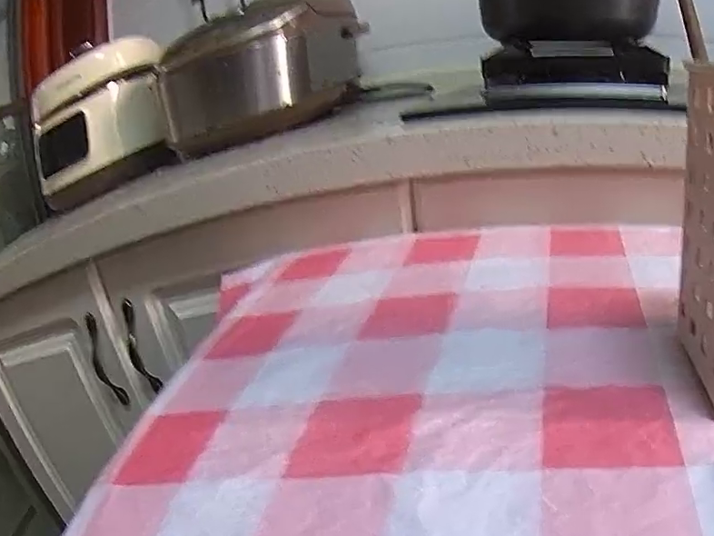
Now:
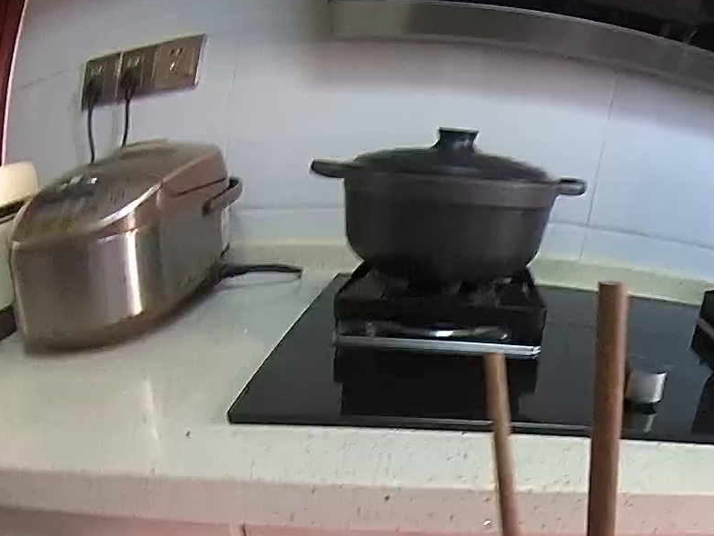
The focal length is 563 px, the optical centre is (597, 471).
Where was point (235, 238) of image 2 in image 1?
[366, 71]
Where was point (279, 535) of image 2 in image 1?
[449, 192]
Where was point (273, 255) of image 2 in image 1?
[404, 79]
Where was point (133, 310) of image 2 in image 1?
[284, 102]
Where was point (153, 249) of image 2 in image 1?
[301, 53]
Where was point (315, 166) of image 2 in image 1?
out of view
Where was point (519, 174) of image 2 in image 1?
out of view
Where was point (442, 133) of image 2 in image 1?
out of view
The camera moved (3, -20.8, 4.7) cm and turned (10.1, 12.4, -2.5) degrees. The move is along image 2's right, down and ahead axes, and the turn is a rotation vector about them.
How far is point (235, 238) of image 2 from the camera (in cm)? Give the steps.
In image 1: (366, 71)
Lens distortion: too large to triangulate
Estimated depth: about 71.2 cm
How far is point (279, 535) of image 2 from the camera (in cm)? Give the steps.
In image 1: (449, 192)
Lens distortion: too large to triangulate
Estimated depth: about 36.4 cm
